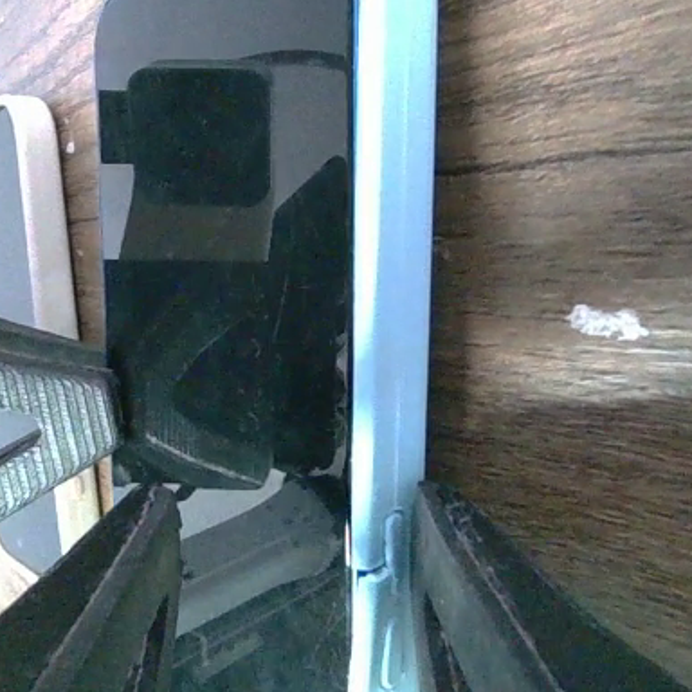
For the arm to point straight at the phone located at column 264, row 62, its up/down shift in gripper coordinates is 5.6 centimetres up.
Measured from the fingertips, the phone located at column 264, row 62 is 6.5 centimetres away.
